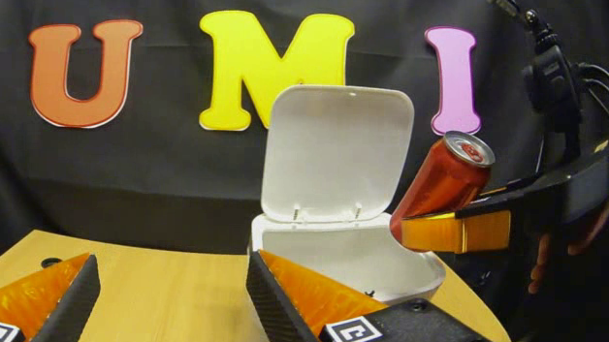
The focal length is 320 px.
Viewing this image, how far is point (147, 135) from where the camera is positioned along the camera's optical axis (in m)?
0.559

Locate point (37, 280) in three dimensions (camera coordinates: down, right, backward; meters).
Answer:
(0.058, -0.099, -0.083)

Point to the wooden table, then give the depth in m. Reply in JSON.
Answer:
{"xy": [163, 327], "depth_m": 0.412}

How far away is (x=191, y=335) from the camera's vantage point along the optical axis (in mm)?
415

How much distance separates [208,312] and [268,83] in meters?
0.512

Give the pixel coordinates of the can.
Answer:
(443, 175)

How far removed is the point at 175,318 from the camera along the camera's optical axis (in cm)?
44.1

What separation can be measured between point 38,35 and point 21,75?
0.113 m

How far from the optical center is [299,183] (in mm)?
362

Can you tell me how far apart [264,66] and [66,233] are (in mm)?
646

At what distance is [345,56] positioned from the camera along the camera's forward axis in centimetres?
62.7

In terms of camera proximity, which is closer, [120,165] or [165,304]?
[165,304]

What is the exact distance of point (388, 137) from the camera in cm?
36.4

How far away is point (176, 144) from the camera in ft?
1.913

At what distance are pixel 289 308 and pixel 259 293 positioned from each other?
0.033m

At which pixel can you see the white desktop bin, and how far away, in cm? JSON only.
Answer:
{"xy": [349, 258], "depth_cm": 42.5}

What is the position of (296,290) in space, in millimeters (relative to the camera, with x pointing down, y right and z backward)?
(55, 1, -120)

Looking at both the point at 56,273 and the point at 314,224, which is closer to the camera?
the point at 56,273

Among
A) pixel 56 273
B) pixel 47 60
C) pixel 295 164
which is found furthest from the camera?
pixel 47 60

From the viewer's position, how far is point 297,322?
0.313 feet
